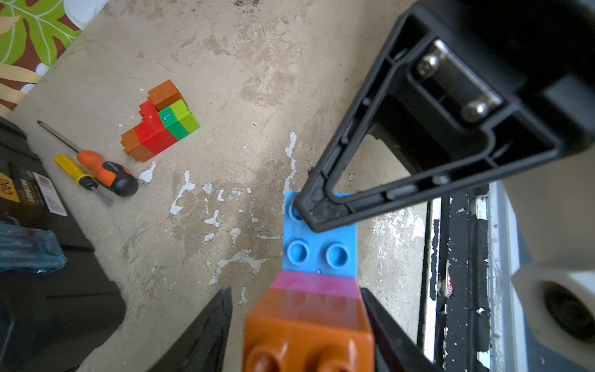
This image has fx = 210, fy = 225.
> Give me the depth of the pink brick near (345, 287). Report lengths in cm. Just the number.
7.8
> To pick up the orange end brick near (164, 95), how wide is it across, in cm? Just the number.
4.0
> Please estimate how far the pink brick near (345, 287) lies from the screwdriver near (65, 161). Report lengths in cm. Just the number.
42.6
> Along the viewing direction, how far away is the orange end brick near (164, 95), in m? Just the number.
0.313
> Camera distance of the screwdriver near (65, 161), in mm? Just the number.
304
